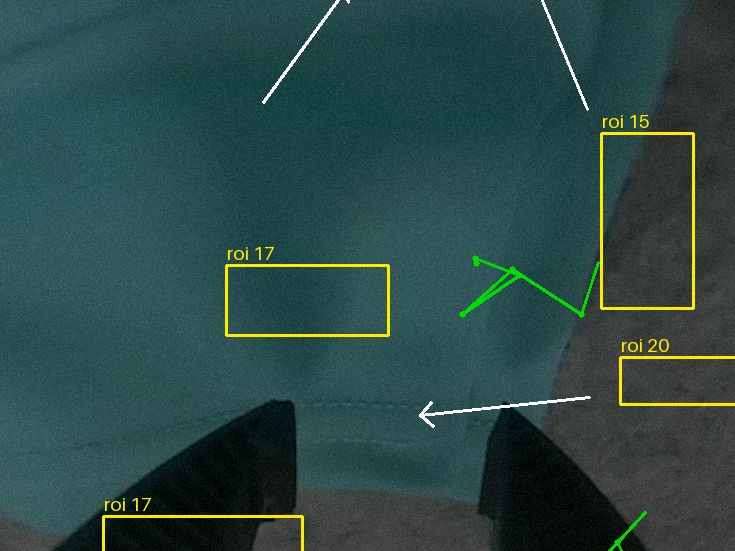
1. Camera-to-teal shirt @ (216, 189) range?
About 115mm
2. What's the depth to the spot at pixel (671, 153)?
About 119mm
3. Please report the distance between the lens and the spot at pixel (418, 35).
About 105mm
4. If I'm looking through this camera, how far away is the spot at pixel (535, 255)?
About 126mm
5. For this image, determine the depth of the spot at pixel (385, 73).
About 107mm
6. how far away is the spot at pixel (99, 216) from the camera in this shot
About 117mm
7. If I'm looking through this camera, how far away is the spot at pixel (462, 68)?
About 108mm
